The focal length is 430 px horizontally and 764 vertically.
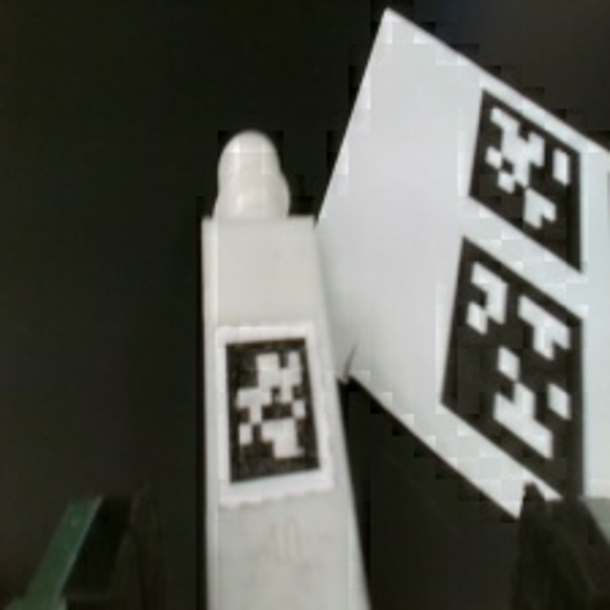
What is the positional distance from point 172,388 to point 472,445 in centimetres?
9.2

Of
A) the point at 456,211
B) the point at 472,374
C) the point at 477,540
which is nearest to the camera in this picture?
the point at 477,540

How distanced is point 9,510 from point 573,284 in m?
0.192

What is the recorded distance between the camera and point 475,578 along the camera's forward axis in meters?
0.121

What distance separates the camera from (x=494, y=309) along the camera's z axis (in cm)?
15.8

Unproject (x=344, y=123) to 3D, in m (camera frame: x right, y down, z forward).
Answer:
(0.015, -0.042, 0.182)

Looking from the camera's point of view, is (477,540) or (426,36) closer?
(477,540)

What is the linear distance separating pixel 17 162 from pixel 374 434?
130 millimetres

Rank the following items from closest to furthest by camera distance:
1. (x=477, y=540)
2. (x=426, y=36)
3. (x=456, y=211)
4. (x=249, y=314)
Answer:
1. (x=249, y=314)
2. (x=477, y=540)
3. (x=456, y=211)
4. (x=426, y=36)

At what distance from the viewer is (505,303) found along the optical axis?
0.524 ft

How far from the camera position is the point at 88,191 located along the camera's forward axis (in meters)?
0.147

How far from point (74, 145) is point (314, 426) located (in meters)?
0.112

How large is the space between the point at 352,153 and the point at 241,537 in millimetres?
114

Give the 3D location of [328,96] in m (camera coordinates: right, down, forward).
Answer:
(0.008, -0.050, 0.187)

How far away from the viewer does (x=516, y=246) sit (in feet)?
0.564

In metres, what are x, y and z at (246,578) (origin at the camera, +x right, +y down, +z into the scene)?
(-0.012, 0.030, 0.081)

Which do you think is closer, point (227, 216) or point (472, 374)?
point (227, 216)

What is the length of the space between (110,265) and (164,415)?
0.036 metres

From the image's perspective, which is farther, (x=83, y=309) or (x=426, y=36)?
(x=426, y=36)

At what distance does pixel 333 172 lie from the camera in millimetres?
170

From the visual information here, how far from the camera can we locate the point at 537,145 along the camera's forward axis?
0.653 feet

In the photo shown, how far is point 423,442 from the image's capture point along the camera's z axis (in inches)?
5.25

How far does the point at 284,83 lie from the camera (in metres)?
0.185
